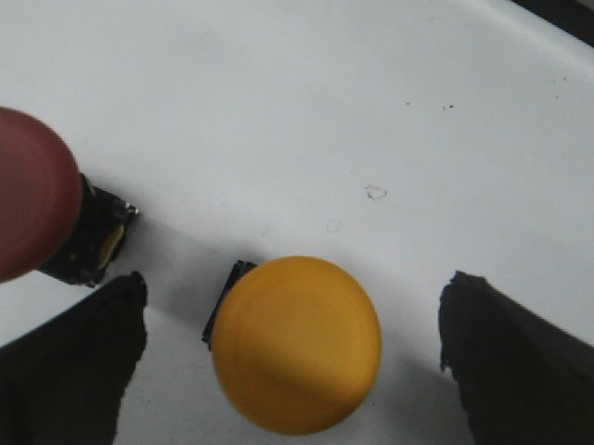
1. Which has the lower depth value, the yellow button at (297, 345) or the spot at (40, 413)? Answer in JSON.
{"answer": "spot at (40, 413)"}
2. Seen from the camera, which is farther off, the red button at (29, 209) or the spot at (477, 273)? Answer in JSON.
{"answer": "spot at (477, 273)"}
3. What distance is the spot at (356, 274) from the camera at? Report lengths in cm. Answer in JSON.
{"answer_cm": 18.3}
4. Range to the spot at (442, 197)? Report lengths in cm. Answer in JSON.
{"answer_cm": 19.6}
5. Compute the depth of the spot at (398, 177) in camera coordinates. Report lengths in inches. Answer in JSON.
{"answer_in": 7.6}
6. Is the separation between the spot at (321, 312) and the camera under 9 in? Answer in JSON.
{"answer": true}
